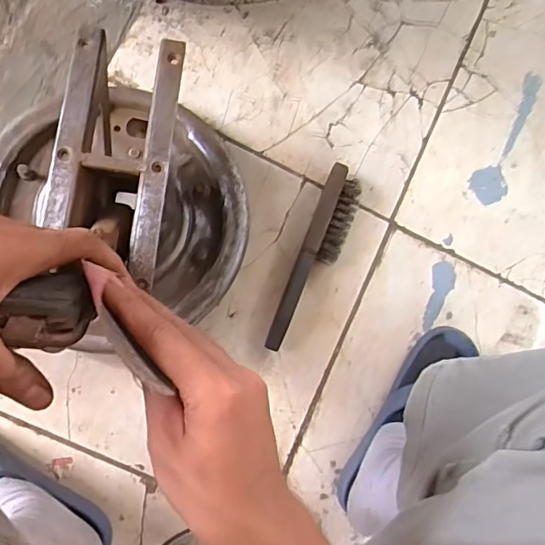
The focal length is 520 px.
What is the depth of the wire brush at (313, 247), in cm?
62.5
